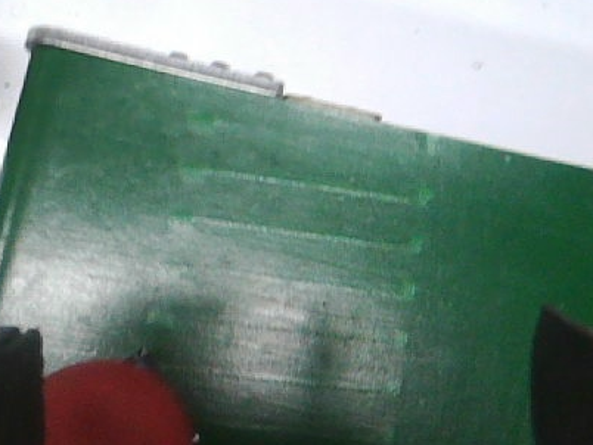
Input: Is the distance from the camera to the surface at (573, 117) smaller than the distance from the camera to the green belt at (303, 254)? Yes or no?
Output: no
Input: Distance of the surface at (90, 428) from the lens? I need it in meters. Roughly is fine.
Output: approx. 0.13 m
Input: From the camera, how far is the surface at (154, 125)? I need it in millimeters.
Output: approx. 220 mm
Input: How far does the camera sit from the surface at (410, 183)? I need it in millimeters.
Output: approx. 230 mm
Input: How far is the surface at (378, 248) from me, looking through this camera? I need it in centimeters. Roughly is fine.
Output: approx. 23 cm
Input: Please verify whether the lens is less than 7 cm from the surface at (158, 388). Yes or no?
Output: no
